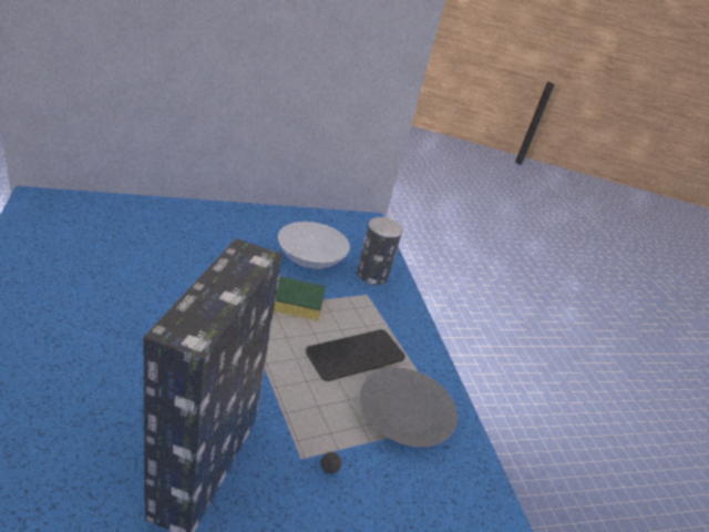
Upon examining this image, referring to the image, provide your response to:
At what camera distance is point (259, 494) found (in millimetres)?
696

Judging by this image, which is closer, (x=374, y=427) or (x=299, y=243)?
(x=374, y=427)

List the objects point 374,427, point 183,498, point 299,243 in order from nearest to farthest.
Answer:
point 183,498, point 374,427, point 299,243

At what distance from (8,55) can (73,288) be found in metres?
0.437

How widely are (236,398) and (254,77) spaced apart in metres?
0.699

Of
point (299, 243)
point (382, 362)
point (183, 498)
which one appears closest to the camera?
point (183, 498)

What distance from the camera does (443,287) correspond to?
2.419 metres

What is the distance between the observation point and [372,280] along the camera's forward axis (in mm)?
1092

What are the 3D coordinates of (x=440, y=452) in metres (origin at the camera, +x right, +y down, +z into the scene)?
(0.123, 0.267, 0.806)

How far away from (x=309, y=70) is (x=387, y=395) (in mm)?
649

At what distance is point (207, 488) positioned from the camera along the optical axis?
63.7 centimetres

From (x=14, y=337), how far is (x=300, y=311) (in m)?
0.429

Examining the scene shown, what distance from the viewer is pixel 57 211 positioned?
1.088 m

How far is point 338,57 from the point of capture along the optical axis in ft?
3.643

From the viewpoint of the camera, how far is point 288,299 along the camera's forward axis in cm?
96.7

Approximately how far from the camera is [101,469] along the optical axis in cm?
68.1

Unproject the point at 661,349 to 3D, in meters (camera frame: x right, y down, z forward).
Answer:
(1.297, 0.353, 2.379)

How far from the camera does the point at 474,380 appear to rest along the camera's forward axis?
6.518ft

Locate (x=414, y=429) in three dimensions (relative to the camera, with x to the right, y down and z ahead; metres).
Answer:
(0.088, 0.239, 0.825)

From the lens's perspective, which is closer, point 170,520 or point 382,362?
point 170,520

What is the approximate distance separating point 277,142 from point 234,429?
690mm

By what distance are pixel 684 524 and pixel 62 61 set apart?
78.34 inches
